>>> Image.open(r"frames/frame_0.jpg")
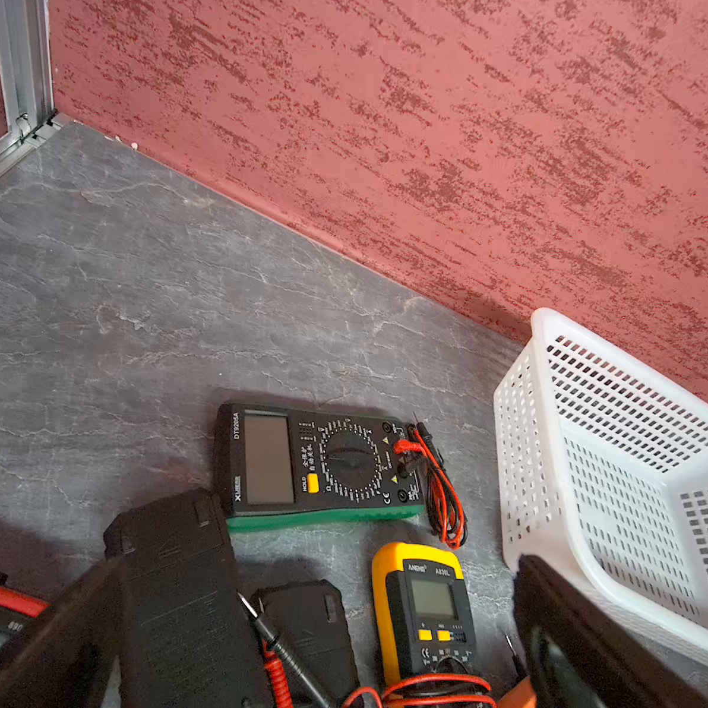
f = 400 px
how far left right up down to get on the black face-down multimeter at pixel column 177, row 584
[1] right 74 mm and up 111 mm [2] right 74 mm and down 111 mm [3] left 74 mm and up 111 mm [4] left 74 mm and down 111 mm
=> 4
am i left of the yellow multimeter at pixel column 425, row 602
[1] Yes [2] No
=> 1
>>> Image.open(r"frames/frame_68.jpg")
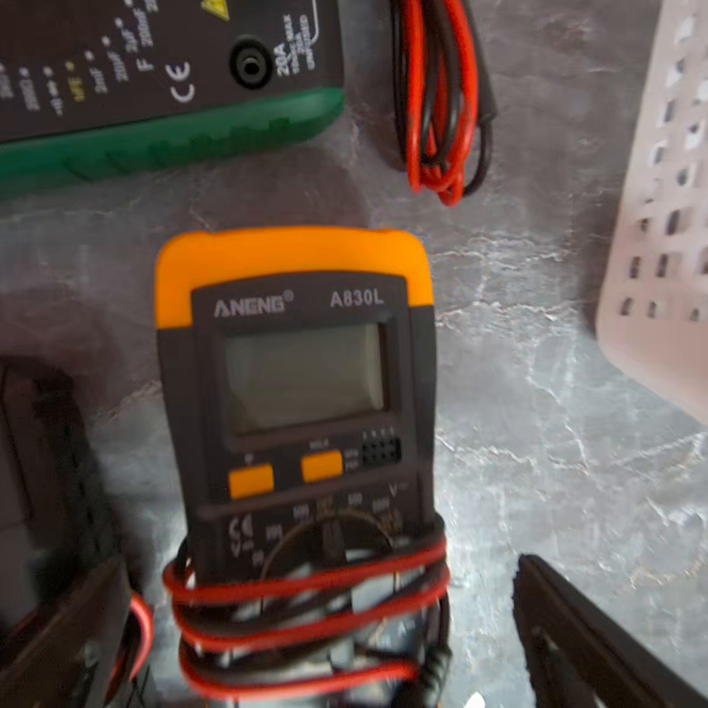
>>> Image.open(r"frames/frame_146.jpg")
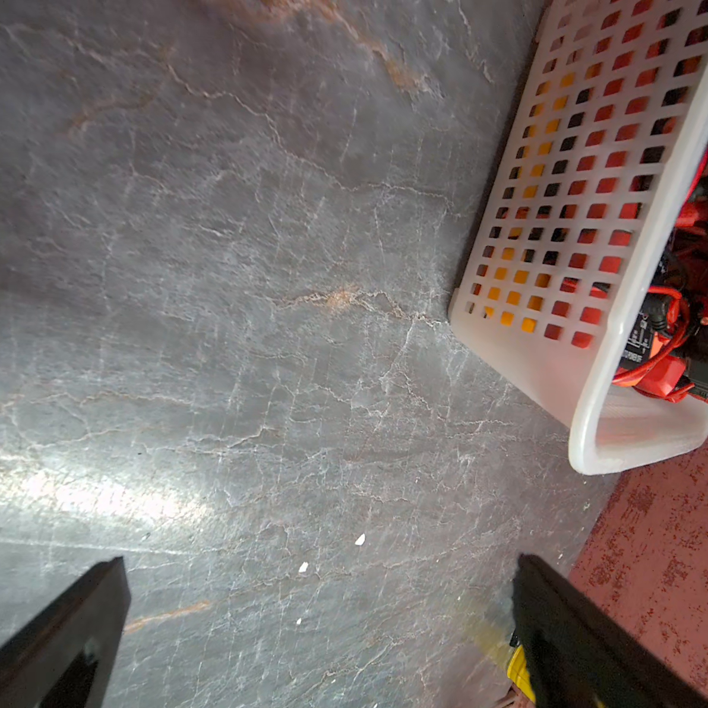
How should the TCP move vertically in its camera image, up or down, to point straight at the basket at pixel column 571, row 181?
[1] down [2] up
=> 2
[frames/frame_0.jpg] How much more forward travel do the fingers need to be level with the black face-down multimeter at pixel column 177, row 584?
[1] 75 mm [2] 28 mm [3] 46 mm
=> 1
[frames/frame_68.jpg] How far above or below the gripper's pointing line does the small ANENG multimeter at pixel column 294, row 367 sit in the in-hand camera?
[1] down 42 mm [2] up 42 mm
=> 2
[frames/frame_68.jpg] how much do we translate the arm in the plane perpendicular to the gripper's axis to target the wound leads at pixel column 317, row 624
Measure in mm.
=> Left 0 mm and down 4 mm
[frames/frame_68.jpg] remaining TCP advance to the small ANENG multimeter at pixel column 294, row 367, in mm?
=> 21 mm
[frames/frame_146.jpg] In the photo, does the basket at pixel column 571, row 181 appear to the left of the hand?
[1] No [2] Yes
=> 1
